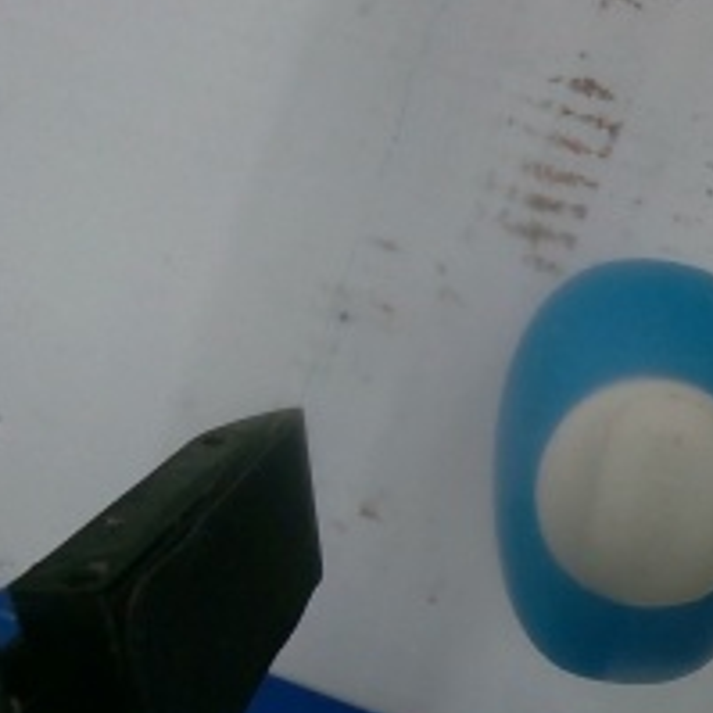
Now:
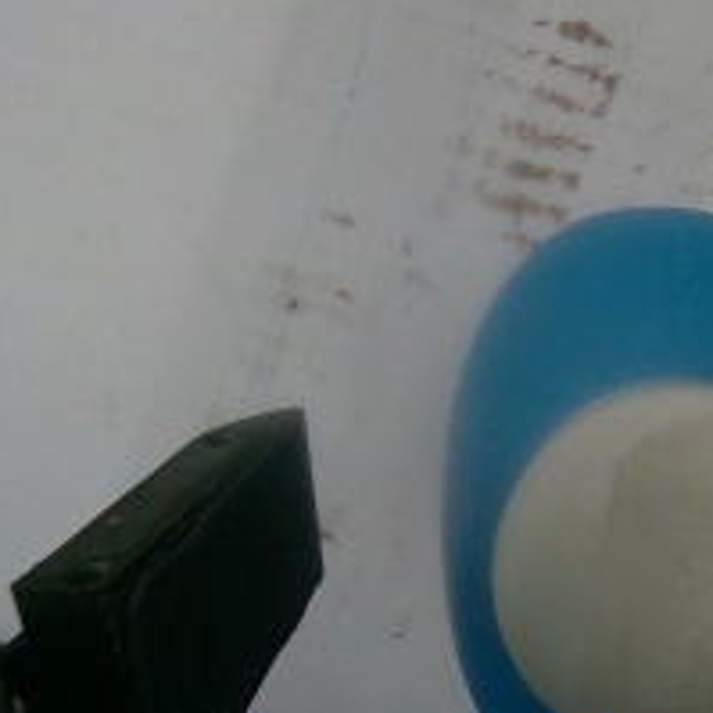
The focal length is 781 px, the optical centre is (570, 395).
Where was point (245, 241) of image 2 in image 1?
[304, 263]
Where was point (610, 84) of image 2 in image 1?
[613, 130]
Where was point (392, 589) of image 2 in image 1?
[426, 560]
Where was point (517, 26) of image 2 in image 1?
[535, 83]
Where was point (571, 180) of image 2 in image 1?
[580, 212]
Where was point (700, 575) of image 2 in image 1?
[653, 482]
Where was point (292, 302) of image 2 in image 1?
[342, 315]
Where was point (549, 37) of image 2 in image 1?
[562, 92]
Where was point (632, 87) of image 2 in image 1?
[632, 134]
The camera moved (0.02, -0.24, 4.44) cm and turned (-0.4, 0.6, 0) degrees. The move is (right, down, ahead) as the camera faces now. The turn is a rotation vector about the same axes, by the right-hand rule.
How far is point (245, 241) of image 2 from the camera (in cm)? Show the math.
Match in image 1: (304, 263)
Lens distortion: small
With the camera's turn undone = (304, 263) rotated by (0.4, -0.6, 0) degrees = (295, 257)
Disparity in x = 295 - 245 = 50 px
Pixels from centre = 295 - 570 = -275 px
Depth = (focal length * move right - pixels from centre * move ahead) / disparity = (781 * 0.02 - (-275) * 4.44) / 50 = (15.62 - (-1221)) / 50 = 1236.62 / 50 = 24.7 cm
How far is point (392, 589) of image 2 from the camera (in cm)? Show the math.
Match in image 1: (426, 560)
Lens distortion: small
With the camera's turn undone = (426, 560) rotated by (0.4, -0.6, 0) degrees = (418, 555)
Disparity in y = 555 - 589 = -34 px
Pixels from centre = 555 - 395 = 160 px
Depth = (focal length * move down - pixels from centre * move ahead) / disparity = (781 * (-0.24) - 160 * 4.44) / (-34) = (-187.44 - 710.4) / (-34) = -897.84 / (-34) = 26.4 cm
